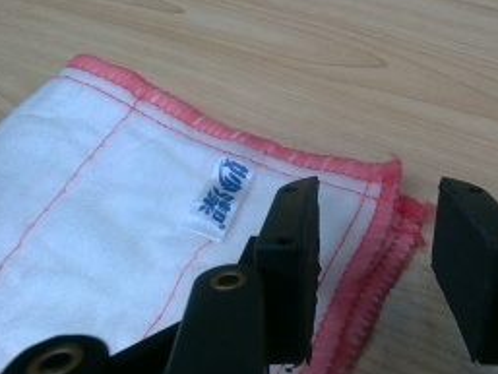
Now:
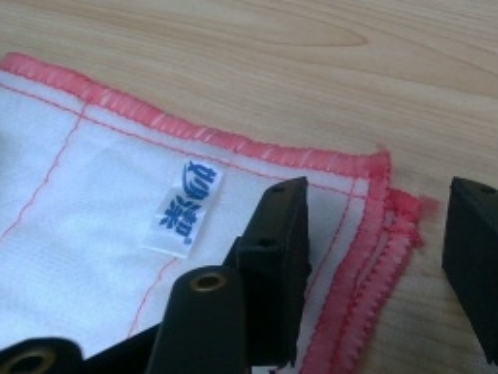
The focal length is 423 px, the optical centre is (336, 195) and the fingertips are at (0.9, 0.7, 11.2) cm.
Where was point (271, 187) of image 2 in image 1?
[283, 187]
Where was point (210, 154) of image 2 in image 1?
[243, 153]
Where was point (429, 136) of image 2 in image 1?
[436, 150]
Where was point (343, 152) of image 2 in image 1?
[360, 159]
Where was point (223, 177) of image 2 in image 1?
[254, 174]
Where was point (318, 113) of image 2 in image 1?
[339, 125]
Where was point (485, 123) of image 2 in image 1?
[486, 142]
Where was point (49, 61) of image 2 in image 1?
[112, 62]
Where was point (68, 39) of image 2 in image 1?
[121, 48]
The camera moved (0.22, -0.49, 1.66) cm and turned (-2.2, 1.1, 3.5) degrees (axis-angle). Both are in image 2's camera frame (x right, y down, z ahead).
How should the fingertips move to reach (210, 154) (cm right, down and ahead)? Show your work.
Match in image 1: (243, 153)
Lens distortion: small
Without the rotation = (243, 153) rotated by (2.2, -1.1, -3.5) degrees = (231, 142)
Disparity in x = 231 - 210 = 21 px
Pixels from centre = 231 - 336 = -105 px
Depth = (focal length × move right - pixels from centre × move ahead) / disparity = (423 × 0.22 - (-105) × 1.66) / 21 = (93.06 - (-174.3)) / 21 = 267.36 / 21 = 12.7 cm
Right of the camera = (x - centre x) × depth / focal length = (210 - 336) × 12.7 / 423 = -3.8 cm
Down from the camera = (y - centre y) × depth / focal length = (154 - 195) × 12.7 / 423 = -1.2 cm
From the fingertips = (right, down, depth) - fingertips = (-3.8, -1.2, 12.7) - (0.9, 0.7, 11.2) = (-4.7, -1.9, 1.5) cm
Between the fingers? no
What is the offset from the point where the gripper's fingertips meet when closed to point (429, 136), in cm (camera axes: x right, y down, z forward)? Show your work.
Match in image 1: (436, 150)
Lens distortion: small
Without the rotation = (436, 150) rotated by (2.2, -1.1, -3.5) degrees = (425, 128)
Disparity in y = 128 - 136 = -8 px, too small to triangulate
Estimated depth ≈ 12.8 cm
Right of the camera = (x - centre x) × depth / focal length = (429 - 336) × 12.8 / 423 = 2.8 cm
Down from the camera = (y - centre y) × depth / focal length = (136 - 195) × 12.8 / 423 = -1.8 cm
From the fingertips = (right, down, depth) - fingertips = (2.8, -1.8, 12.8) - (0.9, 0.7, 11.2) = (1.9, -2.5, 1.6) cm
Between the fingers? no
